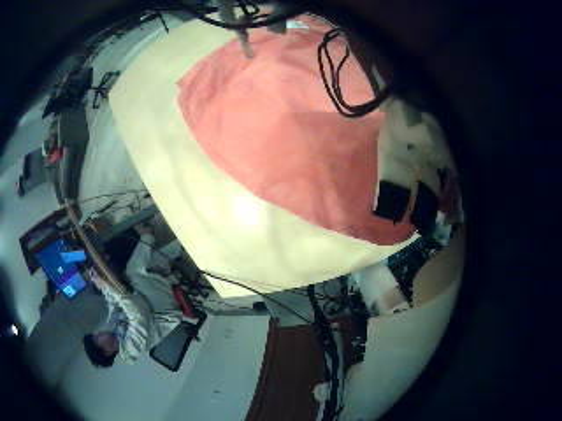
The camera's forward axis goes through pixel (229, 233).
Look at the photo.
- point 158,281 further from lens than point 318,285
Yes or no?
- Yes
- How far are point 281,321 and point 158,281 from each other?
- About 1.50 metres
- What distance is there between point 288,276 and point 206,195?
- About 0.25 metres
